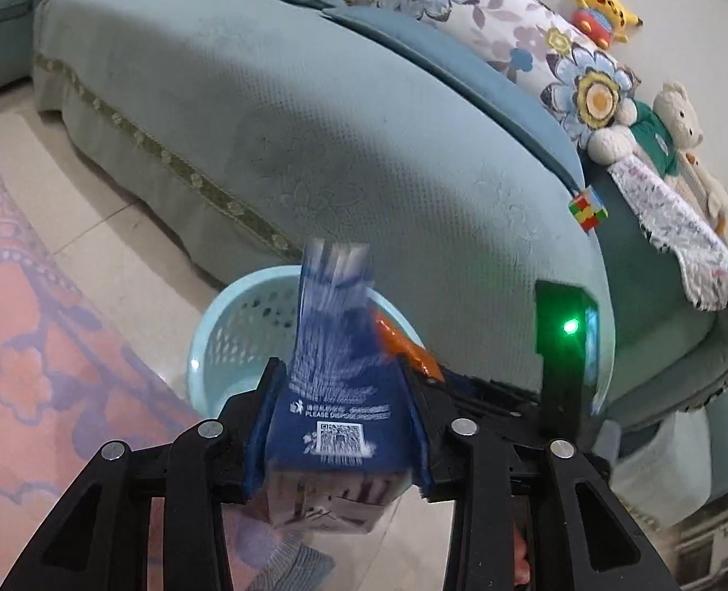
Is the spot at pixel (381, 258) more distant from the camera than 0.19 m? yes
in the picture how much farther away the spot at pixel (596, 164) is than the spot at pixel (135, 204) 0.137 m
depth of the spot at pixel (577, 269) 0.402 m
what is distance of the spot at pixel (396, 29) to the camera 0.533 m
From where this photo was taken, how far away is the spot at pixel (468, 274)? 0.382 m
